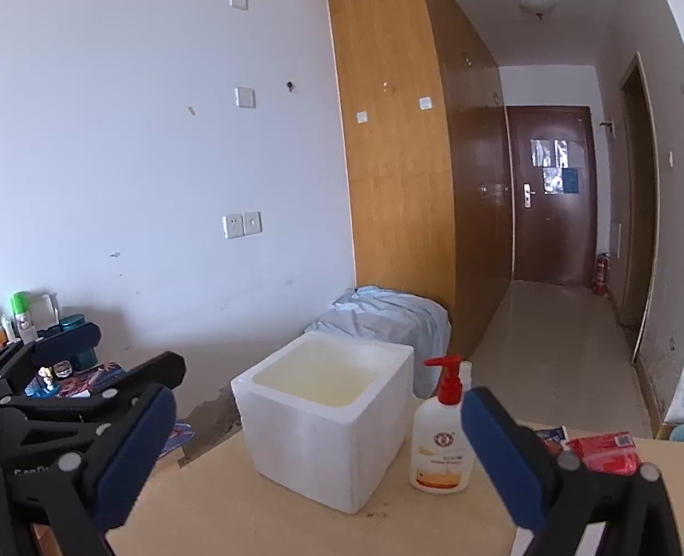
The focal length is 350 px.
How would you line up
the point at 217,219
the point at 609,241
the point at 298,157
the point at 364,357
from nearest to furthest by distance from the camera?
the point at 364,357
the point at 217,219
the point at 298,157
the point at 609,241

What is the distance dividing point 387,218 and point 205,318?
103.4 cm

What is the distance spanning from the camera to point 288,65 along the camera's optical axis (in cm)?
137.0

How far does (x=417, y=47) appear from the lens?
138.5 centimetres

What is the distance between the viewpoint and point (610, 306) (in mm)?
2625

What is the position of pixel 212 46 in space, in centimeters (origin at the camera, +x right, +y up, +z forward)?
(-47.9, 90.4, 103.4)

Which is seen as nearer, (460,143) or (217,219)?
(217,219)

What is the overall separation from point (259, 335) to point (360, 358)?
0.99 metres

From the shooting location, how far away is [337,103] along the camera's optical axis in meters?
1.69

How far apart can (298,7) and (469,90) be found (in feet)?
3.79

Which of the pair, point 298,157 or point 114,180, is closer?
point 114,180

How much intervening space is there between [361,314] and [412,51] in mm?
1340

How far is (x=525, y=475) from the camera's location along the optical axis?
0.07 meters

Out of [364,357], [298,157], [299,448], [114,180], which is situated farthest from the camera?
[298,157]

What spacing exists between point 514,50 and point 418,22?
2.09 m

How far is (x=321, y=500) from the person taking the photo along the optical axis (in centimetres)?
36.3

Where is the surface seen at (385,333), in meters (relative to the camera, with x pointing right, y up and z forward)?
(0.183, -0.234, 1.422)

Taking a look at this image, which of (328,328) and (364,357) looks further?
(328,328)

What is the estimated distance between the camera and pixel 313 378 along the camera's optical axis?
1.662 ft

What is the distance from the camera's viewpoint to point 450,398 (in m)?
0.34

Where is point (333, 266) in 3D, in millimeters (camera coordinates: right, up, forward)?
(-41, 60, 1763)

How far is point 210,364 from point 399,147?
1.31 meters

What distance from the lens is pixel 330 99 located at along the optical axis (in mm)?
1636
